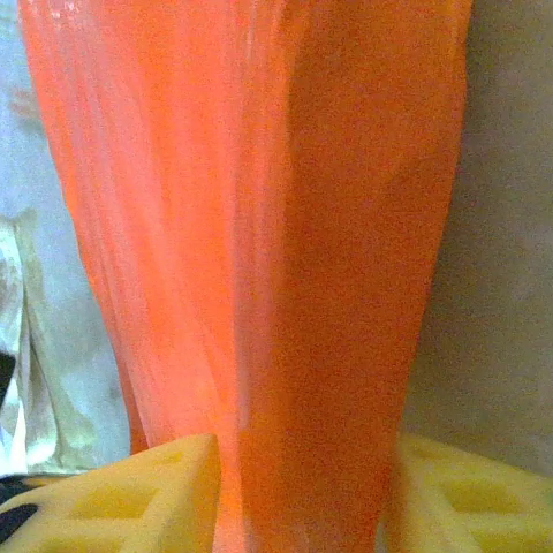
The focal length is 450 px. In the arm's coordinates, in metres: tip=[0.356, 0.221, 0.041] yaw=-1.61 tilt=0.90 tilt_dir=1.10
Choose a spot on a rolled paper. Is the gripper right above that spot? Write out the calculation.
Rolled paper: pixel (297, 230)
Spot straight below the gripper: (297, 452)
Offset right in the picture: about 0.012 m
Offset up in the picture: about 0.046 m
Picture right, in the arm's axes = (cos(yaw), sin(yaw)) = (cos(-1.61), sin(-1.61)) = (-0.039, -0.999)
Picture up, in the arm's axes = (-sin(yaw), cos(yaw)) = (0.999, -0.039)
Move = offset right * picture right + offset up * picture up = 0.012 * (-0.039, -0.999) + 0.046 * (0.999, -0.039) = (0.045, -0.014) m
Goal = tip + move = (0.356, 0.221) + (0.045, -0.014) = (0.401, 0.207) m
Length of the move = sqrt(0.045^2 + (-0.014)^2) = 0.047 m
Lined up (within 0.02 m)? 0.047 >= 0.02, so no
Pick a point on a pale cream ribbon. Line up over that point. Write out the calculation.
Pale cream ribbon: pixel (19, 334)
Spot straight below the gripper: (297, 452)
Offset right in the picture: about -0.375 m
Offset up in the picture: about -0.036 m (measured in the arm's xy plane; from this camera angle, the point appears above the landing spot)
Picture right, in the arm's axes = (cos(yaw), sin(yaw)) = (cos(-1.61), sin(-1.61)) = (-0.039, -0.999)
Picture up, in the arm's axes = (-sin(yaw), cos(yaw)) = (0.999, -0.039)
Move = offset right * picture right + offset up * picture up = -0.375 * (-0.039, -0.999) + (-0.036) * (0.999, -0.039) = (-0.021, 0.376) m
Goal = tip + move = (0.356, 0.221) + (-0.021, 0.376) = (0.335, 0.597) m
Length of the move = sqrt((-0.021)^2 + 0.376^2) = 0.377 m
Lined up to begin with (within 0.02 m)? 0.377 >= 0.02, so no
